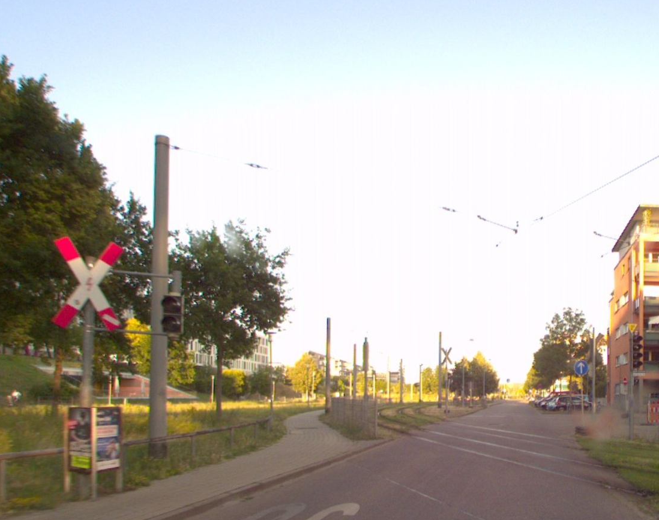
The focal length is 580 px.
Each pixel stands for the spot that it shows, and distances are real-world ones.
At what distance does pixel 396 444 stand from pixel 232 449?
518 centimetres

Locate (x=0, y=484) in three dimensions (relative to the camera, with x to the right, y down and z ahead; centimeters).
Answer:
(-411, 288, 809)

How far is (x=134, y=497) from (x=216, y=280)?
2204 centimetres

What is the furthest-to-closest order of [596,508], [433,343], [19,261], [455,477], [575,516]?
[433,343] → [19,261] → [455,477] → [596,508] → [575,516]

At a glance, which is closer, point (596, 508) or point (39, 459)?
point (596, 508)

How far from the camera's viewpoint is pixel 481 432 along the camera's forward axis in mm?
21759

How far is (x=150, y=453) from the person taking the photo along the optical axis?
521 inches

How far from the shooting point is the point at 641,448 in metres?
13.6

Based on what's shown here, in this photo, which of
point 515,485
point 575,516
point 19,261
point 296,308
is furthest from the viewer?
point 296,308

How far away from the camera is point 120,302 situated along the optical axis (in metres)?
26.5

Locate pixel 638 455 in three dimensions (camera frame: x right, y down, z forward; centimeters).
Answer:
(699, 425, 1166)

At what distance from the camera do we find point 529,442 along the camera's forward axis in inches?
654

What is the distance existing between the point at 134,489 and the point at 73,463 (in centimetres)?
252

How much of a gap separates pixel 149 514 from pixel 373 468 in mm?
5386

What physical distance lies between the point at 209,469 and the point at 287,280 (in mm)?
21893

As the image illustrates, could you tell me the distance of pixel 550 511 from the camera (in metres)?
6.60

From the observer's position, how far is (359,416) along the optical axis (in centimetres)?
2229

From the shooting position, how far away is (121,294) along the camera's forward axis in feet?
89.3

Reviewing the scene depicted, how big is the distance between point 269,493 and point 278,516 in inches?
75.4

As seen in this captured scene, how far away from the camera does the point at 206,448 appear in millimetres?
13667

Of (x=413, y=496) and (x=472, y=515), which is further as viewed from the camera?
(x=413, y=496)

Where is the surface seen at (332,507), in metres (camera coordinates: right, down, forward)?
(0.00, 3.32, 7.70)
